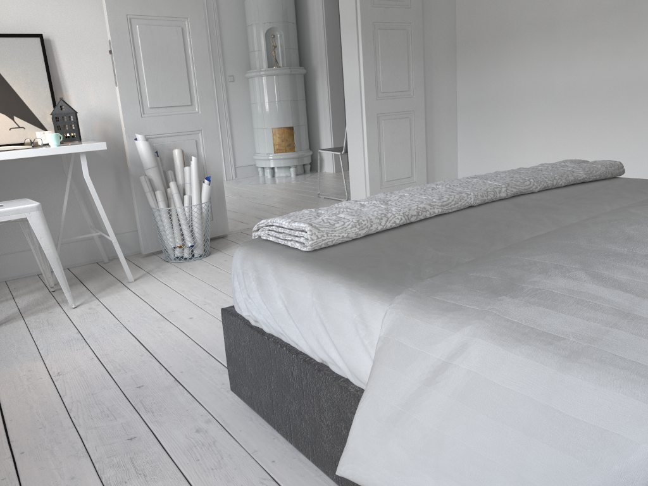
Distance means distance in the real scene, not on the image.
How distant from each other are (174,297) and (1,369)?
857 millimetres

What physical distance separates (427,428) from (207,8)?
691cm

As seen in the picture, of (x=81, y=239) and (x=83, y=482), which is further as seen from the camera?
(x=81, y=239)

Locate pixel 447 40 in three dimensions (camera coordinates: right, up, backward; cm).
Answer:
(111, 181, -505)

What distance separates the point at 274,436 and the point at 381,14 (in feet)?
12.5

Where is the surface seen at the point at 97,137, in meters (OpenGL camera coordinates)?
(-1.42, 0.65, -3.52)

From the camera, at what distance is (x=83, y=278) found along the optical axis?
3286 millimetres

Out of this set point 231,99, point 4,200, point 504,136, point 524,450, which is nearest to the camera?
point 524,450

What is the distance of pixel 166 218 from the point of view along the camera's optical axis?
3382 mm

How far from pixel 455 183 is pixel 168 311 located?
150 cm

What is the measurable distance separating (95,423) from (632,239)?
1.54 meters

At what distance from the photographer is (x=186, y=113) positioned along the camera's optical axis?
3.72 metres

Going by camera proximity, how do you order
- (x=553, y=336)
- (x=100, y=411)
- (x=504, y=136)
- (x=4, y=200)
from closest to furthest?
1. (x=553, y=336)
2. (x=100, y=411)
3. (x=4, y=200)
4. (x=504, y=136)

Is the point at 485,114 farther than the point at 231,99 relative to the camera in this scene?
No

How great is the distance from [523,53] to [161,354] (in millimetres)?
3830

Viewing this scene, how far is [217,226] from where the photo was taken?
399 cm

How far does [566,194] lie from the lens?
1780 mm

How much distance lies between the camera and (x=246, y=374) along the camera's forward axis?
5.34 ft

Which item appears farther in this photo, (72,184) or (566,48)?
(566,48)

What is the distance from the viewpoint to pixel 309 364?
4.25 feet

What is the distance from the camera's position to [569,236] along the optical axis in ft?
3.78

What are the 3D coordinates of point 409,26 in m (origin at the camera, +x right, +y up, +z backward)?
(0.71, 1.80, -4.70)

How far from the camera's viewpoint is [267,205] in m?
5.23
